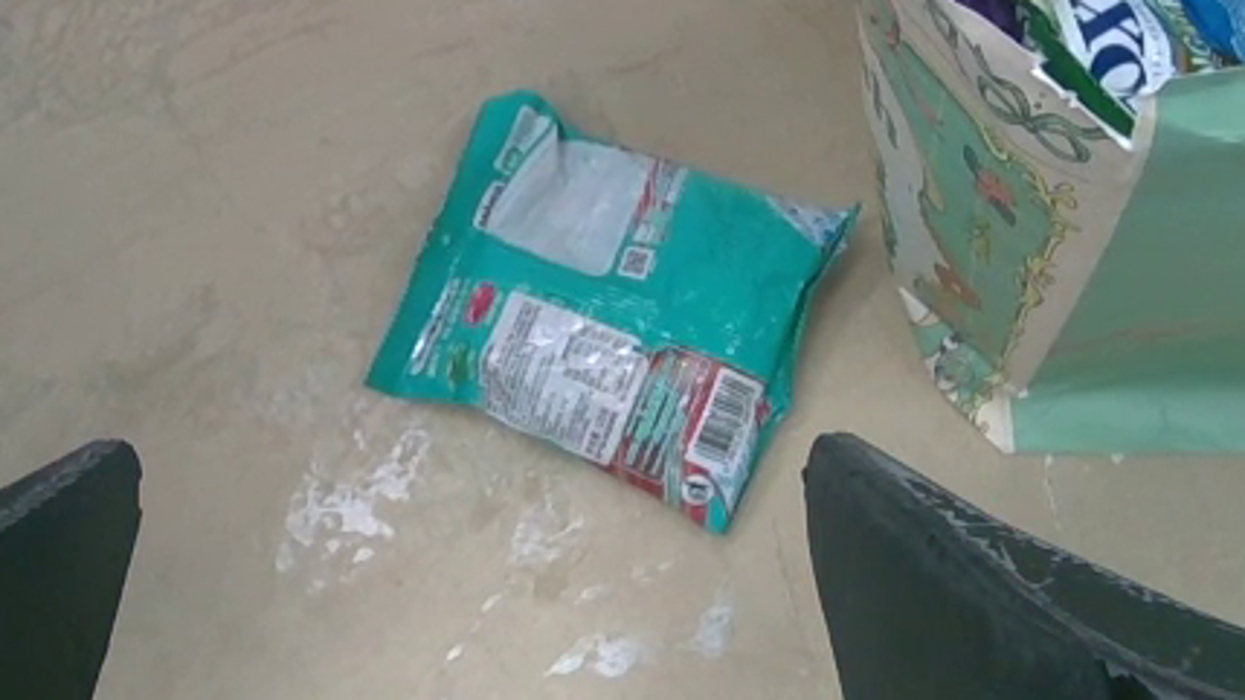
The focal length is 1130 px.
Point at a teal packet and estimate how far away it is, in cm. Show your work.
Position in the image: (610, 303)
Endpoints: (434, 222), (794, 375)
Size in the image = √((794 − 434)² + (375 − 222)²) = 391 px
Actual size ≈ 15.2 cm
Depth = focal length × actual size ÷ size in the image = 1130 × 15.2 ÷ 391 = 43.9 cm
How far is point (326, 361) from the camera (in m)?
0.475
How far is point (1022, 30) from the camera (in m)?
0.324
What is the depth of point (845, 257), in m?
0.448
